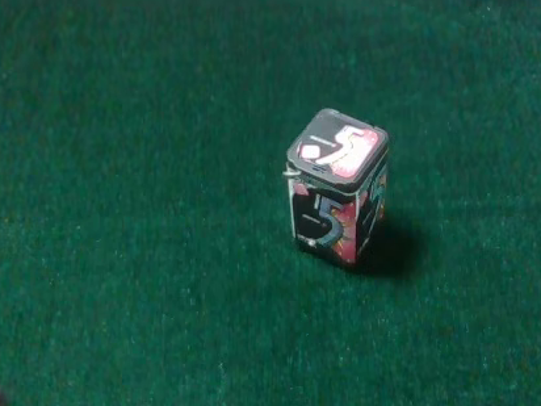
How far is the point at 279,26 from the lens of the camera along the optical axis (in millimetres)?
593

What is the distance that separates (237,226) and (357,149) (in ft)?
0.35

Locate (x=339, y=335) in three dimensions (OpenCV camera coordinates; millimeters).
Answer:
(37, 72, 430)

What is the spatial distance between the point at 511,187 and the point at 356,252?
114 millimetres

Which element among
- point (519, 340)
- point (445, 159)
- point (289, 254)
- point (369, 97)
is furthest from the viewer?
point (369, 97)

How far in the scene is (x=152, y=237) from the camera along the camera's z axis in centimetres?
48.1

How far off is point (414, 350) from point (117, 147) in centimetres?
23.7

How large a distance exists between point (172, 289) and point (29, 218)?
109 mm

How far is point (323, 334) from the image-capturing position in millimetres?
432

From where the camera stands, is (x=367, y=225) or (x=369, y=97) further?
(x=369, y=97)

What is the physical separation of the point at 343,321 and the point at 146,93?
22.5cm

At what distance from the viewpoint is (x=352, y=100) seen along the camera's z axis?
541 mm

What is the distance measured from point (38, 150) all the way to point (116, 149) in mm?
51

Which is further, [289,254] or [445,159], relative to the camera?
[445,159]

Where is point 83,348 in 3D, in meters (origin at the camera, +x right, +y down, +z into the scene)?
(-0.102, 0.080, 0.438)

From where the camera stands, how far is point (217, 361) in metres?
0.43

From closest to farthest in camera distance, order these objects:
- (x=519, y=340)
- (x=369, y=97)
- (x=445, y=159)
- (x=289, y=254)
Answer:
1. (x=519, y=340)
2. (x=289, y=254)
3. (x=445, y=159)
4. (x=369, y=97)

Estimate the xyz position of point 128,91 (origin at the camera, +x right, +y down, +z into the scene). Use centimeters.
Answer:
(-9.9, -7.7, 56.2)

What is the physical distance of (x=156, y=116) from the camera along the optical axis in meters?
0.54

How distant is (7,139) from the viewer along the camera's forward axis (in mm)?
541

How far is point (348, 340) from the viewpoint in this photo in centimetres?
42.8

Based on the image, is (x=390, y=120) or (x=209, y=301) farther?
(x=390, y=120)

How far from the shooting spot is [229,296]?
451 millimetres
